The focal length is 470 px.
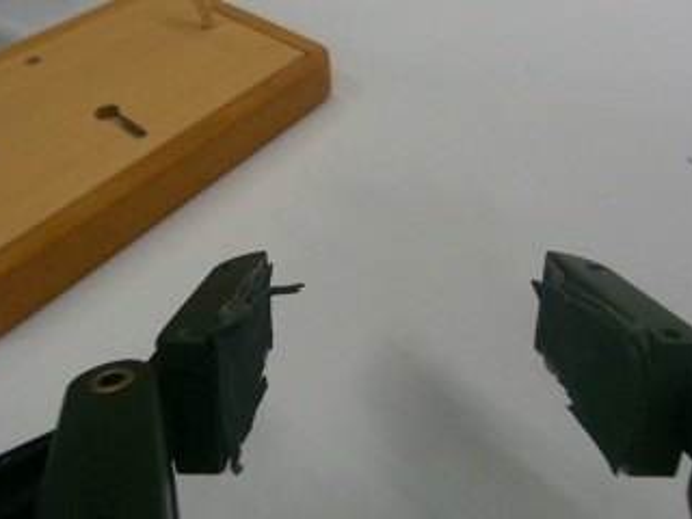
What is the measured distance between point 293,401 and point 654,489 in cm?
9.7

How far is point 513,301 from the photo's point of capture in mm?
152

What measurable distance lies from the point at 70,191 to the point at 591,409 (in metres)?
0.164

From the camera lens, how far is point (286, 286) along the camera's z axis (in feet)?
0.516

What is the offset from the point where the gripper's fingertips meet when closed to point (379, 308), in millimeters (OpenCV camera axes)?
(-2, 7, 41)

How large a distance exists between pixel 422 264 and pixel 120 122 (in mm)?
125

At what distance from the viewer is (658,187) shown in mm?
178

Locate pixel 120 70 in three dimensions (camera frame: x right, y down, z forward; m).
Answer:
(-0.094, -0.079, 0.198)

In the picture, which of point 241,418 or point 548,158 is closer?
point 241,418

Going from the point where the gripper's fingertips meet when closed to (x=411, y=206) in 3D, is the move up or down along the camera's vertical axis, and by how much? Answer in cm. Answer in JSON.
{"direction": "up", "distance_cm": 2.9}

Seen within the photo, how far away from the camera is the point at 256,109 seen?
0.183 meters

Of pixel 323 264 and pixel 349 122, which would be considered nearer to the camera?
pixel 323 264

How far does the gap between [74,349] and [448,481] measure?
11.9 cm

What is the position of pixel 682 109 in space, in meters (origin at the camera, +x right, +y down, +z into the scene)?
(0.151, -0.067, 0.204)

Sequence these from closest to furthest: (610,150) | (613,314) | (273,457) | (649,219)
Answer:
(613,314) → (273,457) → (649,219) → (610,150)

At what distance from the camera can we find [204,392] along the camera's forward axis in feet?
0.228

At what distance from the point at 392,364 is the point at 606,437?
2.87 inches

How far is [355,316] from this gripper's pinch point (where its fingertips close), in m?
0.042

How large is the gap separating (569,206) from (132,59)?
0.189 meters

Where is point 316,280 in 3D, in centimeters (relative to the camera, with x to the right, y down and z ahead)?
(-1.0, 0.7, 16.0)

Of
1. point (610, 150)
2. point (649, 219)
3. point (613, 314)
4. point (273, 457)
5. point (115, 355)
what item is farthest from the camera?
point (610, 150)

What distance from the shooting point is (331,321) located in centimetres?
15.1

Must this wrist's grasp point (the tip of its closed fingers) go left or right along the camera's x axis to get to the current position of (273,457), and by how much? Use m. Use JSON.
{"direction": "left", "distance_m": 0.033}

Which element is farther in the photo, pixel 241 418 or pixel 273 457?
pixel 273 457

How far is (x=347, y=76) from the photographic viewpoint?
0.744 ft

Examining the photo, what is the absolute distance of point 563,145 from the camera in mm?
193

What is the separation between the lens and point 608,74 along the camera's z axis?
0.220m
